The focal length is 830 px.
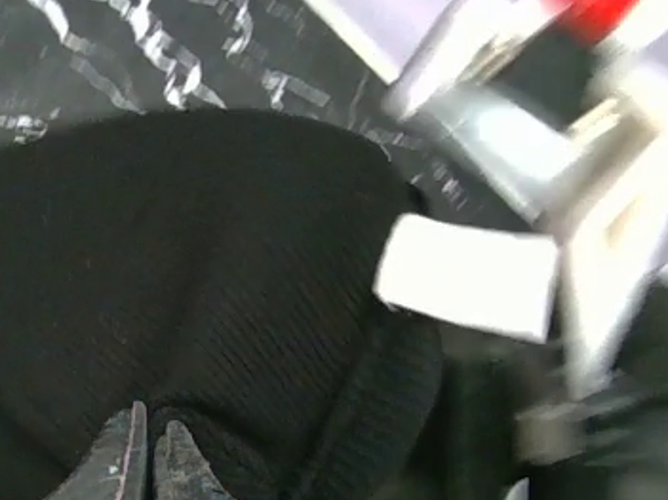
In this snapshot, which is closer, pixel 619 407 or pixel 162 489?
pixel 162 489

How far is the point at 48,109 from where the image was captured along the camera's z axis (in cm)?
41.6

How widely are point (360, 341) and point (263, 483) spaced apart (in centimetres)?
3.1

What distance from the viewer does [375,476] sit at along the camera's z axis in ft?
0.489

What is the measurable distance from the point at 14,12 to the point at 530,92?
0.359 metres

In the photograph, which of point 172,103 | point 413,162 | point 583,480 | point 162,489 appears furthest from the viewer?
point 413,162

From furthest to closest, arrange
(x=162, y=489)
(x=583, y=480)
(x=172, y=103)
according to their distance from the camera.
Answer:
(x=172, y=103), (x=583, y=480), (x=162, y=489)

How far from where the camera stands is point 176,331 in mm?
153

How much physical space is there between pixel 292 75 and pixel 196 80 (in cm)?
6.3

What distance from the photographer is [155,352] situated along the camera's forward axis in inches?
5.95

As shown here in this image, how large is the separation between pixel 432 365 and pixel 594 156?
0.047 m

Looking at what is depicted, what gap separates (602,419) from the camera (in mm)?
146

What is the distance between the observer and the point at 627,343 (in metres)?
0.156

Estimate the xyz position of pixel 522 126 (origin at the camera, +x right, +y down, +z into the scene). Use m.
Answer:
(0.032, -0.021, 0.157)

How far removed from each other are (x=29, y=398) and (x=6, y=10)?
0.345 m

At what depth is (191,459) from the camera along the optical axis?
116mm

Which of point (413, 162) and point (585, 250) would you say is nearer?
point (585, 250)

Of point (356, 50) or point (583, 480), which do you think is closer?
point (583, 480)

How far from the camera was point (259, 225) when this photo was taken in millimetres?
162

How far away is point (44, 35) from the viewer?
17.11 inches

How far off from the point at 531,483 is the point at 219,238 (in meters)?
0.074

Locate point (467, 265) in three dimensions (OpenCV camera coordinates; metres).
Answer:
(0.022, 0.003, 0.149)

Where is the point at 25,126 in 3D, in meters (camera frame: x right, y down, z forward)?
(-0.156, -0.064, 0.406)
